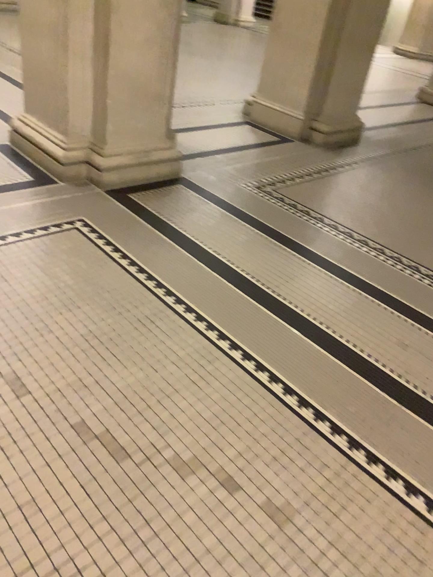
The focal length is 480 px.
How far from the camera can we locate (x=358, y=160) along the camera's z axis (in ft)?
15.9

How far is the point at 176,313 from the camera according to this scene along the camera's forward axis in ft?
7.51

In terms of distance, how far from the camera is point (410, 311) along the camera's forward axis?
259 cm

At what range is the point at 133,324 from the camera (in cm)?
217

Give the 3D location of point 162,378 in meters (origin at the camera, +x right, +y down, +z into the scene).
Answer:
(-0.21, 0.39, 1.92)

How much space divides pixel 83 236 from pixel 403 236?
222 centimetres

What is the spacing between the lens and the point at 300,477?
1641 mm

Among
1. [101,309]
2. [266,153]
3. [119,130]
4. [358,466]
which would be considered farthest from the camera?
[266,153]

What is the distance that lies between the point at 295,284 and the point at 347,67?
3080 mm

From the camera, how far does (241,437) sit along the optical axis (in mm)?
1742

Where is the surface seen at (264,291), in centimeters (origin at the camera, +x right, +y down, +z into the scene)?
(26, 5, 256)

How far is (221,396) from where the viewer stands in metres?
1.89

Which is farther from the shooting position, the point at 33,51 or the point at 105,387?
the point at 33,51

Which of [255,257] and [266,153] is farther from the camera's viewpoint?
[266,153]

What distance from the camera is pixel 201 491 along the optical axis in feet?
5.04

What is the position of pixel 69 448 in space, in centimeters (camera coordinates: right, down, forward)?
(-48, 55, 159)

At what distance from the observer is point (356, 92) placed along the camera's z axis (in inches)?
193

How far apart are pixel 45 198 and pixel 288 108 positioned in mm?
2934

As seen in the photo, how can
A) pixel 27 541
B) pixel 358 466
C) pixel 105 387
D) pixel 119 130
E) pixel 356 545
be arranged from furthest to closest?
1. pixel 119 130
2. pixel 105 387
3. pixel 358 466
4. pixel 356 545
5. pixel 27 541

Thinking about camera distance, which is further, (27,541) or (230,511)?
(230,511)

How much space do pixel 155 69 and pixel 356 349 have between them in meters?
2.27

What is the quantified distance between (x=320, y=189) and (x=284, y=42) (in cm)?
184

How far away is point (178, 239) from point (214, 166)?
4.44ft
